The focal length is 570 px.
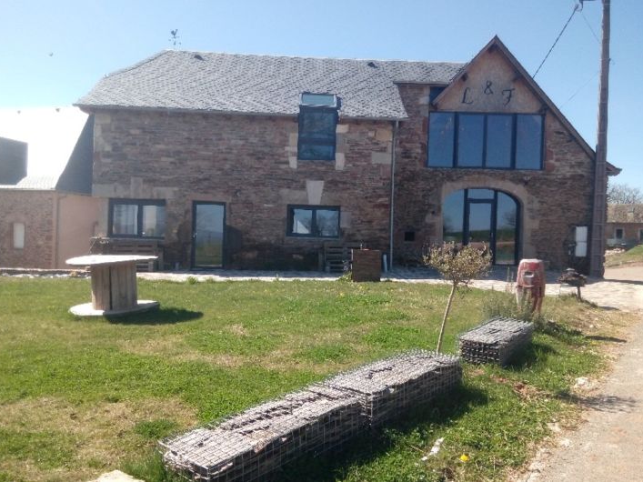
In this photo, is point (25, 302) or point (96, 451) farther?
point (25, 302)

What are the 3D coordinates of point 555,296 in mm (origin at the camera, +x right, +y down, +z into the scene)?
(4814, 1152, 11844)

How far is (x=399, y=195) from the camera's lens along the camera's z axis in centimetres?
1764

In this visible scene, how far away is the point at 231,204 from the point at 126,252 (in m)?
3.24

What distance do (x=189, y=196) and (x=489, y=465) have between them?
13589 millimetres

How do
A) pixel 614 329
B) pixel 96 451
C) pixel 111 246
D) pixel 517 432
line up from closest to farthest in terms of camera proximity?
pixel 96 451, pixel 517 432, pixel 614 329, pixel 111 246

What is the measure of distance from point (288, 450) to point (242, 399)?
1315 mm

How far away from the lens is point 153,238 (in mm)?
16516

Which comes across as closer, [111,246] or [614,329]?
[614,329]

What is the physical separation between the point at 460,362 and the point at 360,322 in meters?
2.68

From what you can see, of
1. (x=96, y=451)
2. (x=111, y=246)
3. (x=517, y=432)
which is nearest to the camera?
(x=96, y=451)

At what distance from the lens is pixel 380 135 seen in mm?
16871

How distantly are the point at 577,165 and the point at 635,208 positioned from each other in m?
43.1

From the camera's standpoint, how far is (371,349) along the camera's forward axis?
7.13 meters

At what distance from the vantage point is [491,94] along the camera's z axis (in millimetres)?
17706

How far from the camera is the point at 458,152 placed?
17.8m

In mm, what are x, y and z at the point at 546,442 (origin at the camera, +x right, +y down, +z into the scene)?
(1845, 1655, 4723)

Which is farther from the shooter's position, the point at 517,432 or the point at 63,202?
the point at 63,202

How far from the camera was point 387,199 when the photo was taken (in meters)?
16.9

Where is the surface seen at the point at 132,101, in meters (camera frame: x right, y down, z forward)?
(-5.46, -4.03, 16.53)

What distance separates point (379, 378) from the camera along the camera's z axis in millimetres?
5042

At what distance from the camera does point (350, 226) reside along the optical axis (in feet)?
55.4

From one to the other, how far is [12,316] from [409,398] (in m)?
6.66
